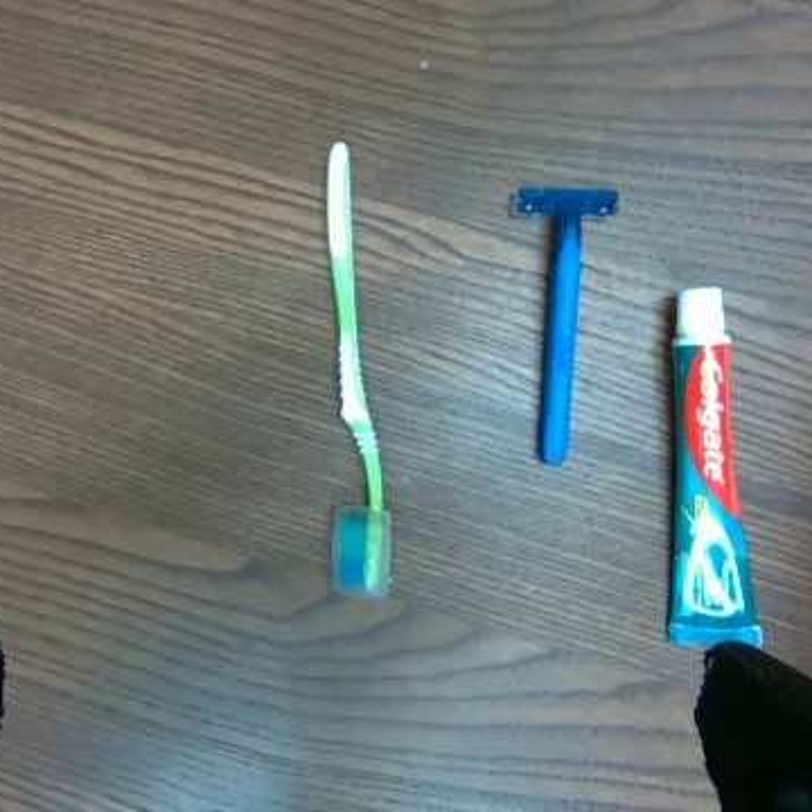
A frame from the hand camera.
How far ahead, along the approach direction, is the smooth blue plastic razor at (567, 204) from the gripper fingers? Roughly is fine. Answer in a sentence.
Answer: Moving straight along its axis, the tool tip reaches the level of the smooth blue plastic razor at (567, 204) after 0.23 metres.
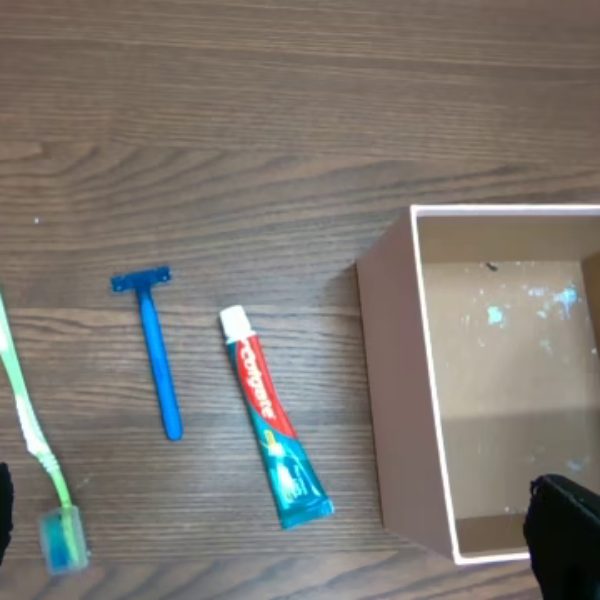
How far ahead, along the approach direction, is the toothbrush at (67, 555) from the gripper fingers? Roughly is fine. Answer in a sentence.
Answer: Moving straight along its axis, the tool tip reaches the level of the toothbrush at (67, 555) after 0.15 metres.
